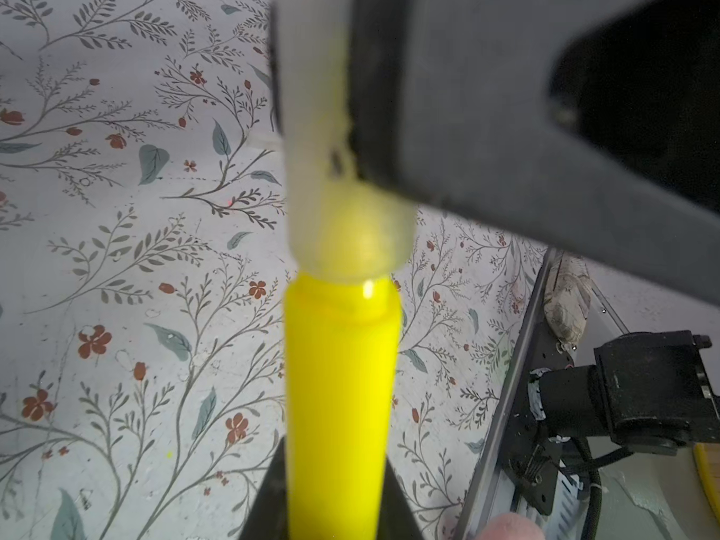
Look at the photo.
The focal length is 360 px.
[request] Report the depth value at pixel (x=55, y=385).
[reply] 17.2 centimeters
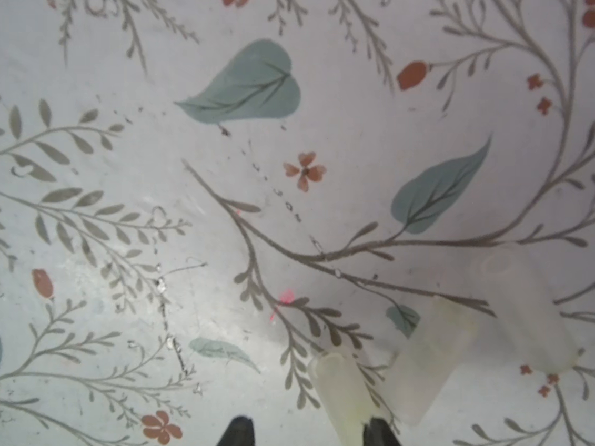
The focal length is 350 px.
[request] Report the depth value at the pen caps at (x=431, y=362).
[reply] 11.8 centimeters
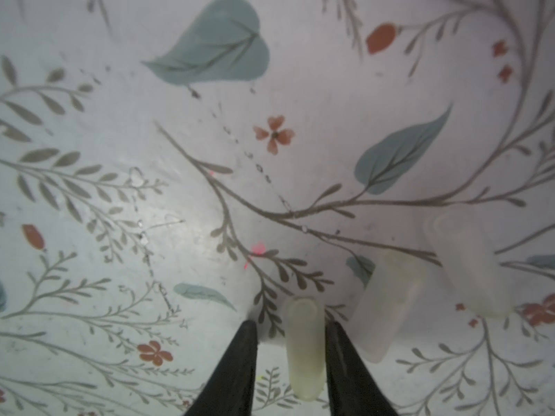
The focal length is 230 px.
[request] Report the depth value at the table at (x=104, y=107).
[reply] 7.3 centimeters
